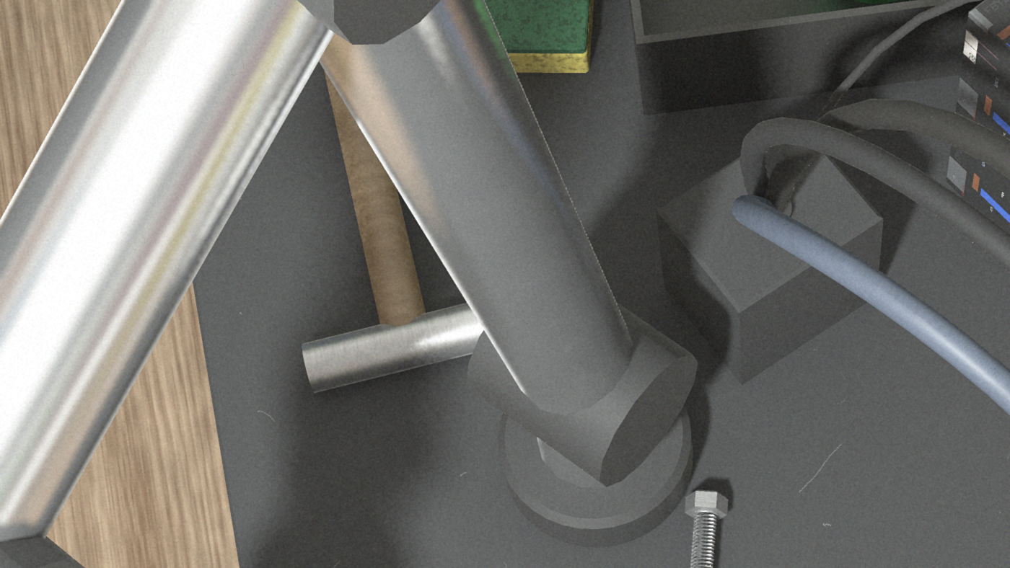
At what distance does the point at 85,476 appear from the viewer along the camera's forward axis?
2198 mm

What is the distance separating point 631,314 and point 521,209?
0.254 metres

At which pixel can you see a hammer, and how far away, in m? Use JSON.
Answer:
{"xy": [390, 282], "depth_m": 1.245}

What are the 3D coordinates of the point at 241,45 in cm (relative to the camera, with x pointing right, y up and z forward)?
(-7.4, 6.7, 65.3)

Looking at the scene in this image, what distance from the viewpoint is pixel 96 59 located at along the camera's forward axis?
0.668 meters

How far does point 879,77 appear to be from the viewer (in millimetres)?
1288

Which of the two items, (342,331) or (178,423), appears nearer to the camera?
(342,331)

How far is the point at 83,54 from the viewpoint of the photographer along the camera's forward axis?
2.409 m

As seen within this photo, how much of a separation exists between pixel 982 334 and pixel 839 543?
139 mm

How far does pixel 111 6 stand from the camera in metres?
2.431

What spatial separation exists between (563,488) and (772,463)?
0.113 m

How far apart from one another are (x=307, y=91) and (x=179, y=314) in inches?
37.89

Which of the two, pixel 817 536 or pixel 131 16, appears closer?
pixel 131 16

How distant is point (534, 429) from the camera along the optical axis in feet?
3.614

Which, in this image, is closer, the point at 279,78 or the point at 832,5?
the point at 279,78

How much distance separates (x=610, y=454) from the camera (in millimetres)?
1081

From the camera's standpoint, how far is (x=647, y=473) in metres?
1.171

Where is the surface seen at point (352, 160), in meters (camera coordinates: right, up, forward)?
(-0.084, 0.068, 1.283)
